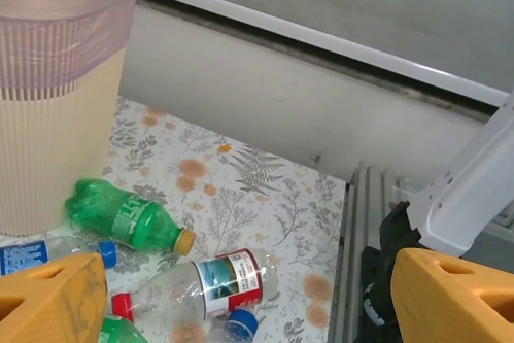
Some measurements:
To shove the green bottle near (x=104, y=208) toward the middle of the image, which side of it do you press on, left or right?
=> Left.
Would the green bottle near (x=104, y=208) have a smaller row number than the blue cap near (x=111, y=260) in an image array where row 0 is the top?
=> Yes.
